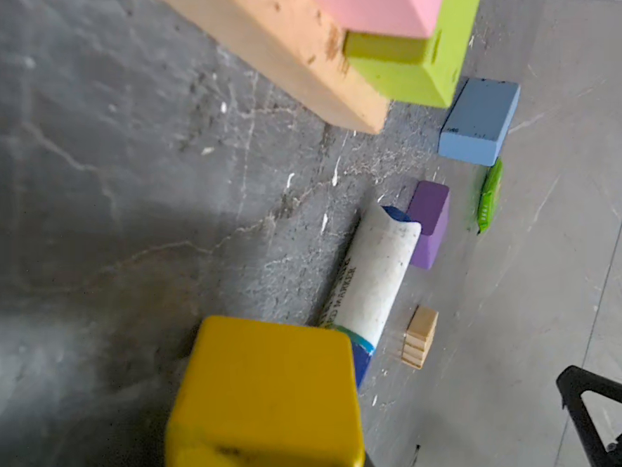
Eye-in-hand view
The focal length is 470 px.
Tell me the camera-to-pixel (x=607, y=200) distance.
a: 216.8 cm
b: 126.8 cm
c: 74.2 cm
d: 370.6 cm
c
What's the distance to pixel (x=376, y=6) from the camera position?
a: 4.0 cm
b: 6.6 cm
b
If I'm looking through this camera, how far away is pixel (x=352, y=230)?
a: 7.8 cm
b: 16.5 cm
b
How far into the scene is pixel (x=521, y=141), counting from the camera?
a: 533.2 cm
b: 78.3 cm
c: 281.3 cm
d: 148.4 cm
b
